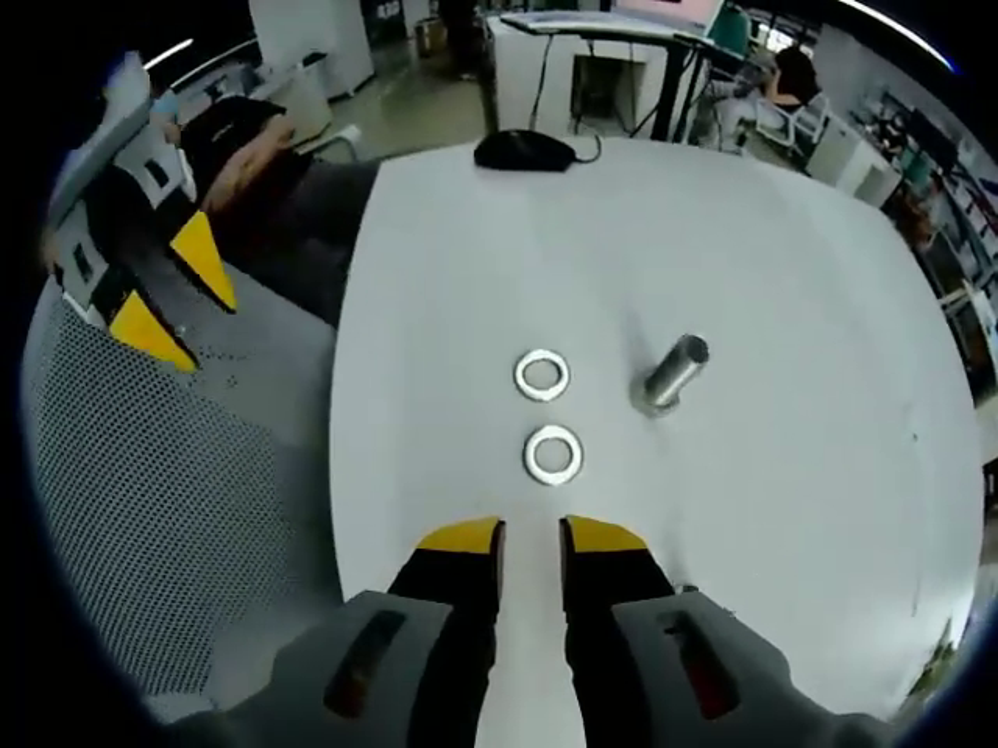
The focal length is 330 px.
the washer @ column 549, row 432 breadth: 3.4 cm
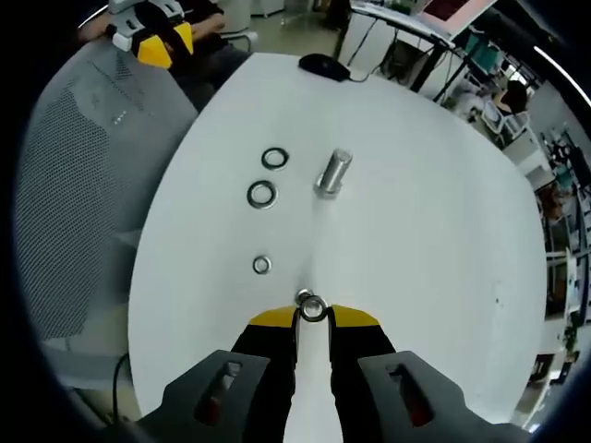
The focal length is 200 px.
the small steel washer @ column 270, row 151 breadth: 3.4 cm
